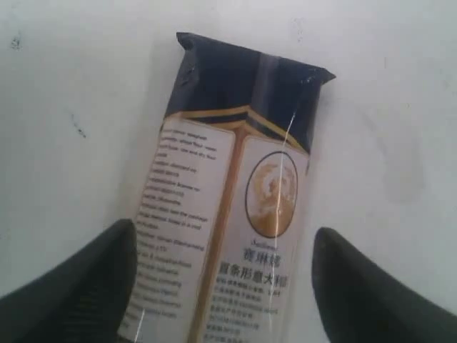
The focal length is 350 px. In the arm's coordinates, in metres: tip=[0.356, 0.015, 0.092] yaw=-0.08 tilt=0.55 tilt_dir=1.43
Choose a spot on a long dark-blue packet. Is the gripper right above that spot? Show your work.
Long dark-blue packet: pixel (228, 194)
Where the gripper would land: (219, 241)
Error right in the picture ~ 0.005 m
Error up in the picture ~ 0.024 m
Picture right, in the arm's axes = (cos(yaw), sin(yaw)) = (cos(-0.08), sin(-0.08)) = (0.997, -0.080)
Picture up, in the arm's axes = (-sin(yaw), cos(yaw)) = (0.080, 0.997)
Move = error right * picture right + error up * picture up = 0.005 * (0.997, -0.080) + 0.024 * (0.080, 0.997) = (0.007, 0.024) m
Goal = tip + move = (0.356, 0.015) + (0.007, 0.024) = (0.363, 0.039) m
Distance to move = sqrt(0.007**2 + 0.024**2) = 0.025 m
Lined up (within 0.02 m)? 0.025 >= 0.02, so no
